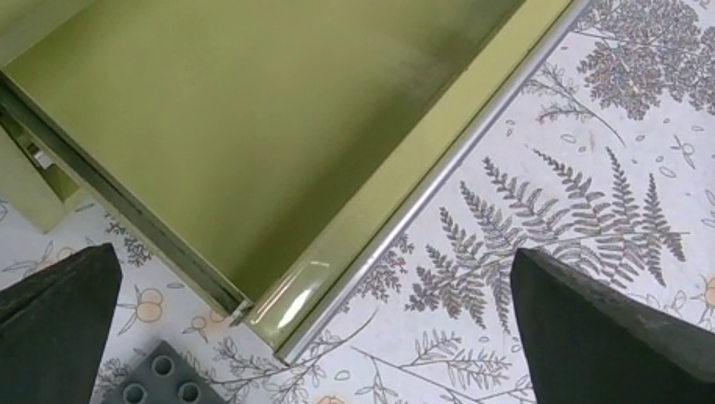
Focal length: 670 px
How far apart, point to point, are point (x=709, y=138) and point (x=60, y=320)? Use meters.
They're about 0.375 meters apart.
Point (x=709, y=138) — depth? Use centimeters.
Depth: 38.7 centimeters.
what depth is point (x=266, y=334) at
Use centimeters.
The depth is 17.2 centimeters.
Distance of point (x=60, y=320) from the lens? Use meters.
The camera is 0.114 meters from point (x=60, y=320).
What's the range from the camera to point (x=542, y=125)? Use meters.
Maybe 0.364 meters.
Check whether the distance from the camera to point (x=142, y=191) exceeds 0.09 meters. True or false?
True
